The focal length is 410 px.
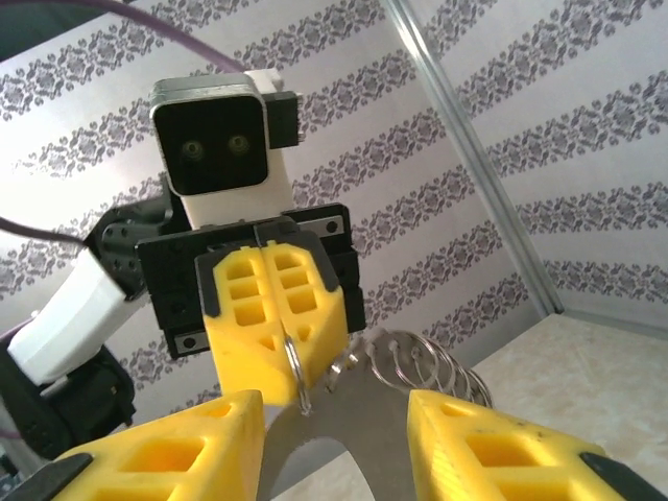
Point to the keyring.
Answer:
[438,365]

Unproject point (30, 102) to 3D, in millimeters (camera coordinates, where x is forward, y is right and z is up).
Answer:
(729, -544, 273)

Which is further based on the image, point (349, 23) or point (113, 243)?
point (349, 23)

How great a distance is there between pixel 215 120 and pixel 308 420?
0.114 metres

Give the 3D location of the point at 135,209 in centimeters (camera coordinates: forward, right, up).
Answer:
(29.4, -14.3, 3.3)

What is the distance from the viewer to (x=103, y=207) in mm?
759

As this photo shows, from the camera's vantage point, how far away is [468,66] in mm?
766

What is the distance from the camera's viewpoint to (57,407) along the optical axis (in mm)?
400

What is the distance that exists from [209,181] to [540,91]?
0.650m

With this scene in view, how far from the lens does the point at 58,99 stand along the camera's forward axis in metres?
0.737

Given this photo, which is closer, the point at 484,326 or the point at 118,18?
the point at 118,18

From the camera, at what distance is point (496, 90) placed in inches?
28.83

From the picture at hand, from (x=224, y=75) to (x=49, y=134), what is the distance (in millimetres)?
750

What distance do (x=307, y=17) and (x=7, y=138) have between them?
59.8cm

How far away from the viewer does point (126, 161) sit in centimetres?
76.2

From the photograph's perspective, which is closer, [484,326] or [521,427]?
[521,427]

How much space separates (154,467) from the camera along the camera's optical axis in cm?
7.2

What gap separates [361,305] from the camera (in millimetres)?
220
